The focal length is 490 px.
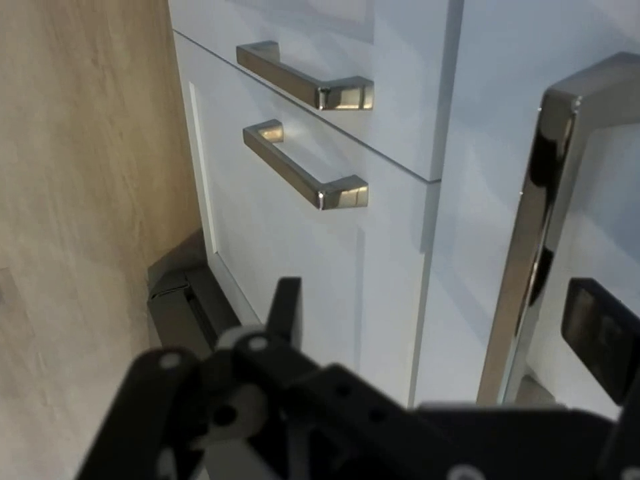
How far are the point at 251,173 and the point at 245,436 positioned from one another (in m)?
0.419

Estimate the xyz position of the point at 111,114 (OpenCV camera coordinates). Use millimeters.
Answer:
(-326, -197, 781)

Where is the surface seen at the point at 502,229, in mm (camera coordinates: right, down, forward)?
(76, -4, 201)

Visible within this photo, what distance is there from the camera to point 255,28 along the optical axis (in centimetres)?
39.4

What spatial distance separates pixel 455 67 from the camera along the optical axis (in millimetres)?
203

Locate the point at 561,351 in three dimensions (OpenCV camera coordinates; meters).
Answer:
(0.095, 0.044, 0.189)

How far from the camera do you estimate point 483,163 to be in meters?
0.201

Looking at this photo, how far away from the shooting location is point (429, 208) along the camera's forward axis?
245mm

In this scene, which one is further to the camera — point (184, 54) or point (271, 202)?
point (184, 54)

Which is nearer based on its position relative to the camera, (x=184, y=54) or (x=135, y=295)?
(x=184, y=54)

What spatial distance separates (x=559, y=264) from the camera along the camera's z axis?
0.587 feet

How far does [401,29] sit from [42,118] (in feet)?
2.250

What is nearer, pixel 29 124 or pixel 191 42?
pixel 191 42

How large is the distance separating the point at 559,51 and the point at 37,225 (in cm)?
84.3

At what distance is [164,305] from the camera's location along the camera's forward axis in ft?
2.817

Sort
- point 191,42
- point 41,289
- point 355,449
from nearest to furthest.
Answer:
point 355,449, point 191,42, point 41,289

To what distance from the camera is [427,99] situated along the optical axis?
0.733ft

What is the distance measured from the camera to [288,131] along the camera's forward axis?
1.254 feet

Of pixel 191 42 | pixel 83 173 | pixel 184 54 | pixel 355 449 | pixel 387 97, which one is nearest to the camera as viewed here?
pixel 355 449

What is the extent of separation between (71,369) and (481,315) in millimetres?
942

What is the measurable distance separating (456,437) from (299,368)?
0.035 m

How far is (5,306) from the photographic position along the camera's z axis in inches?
33.38

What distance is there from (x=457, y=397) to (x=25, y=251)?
78.9 centimetres
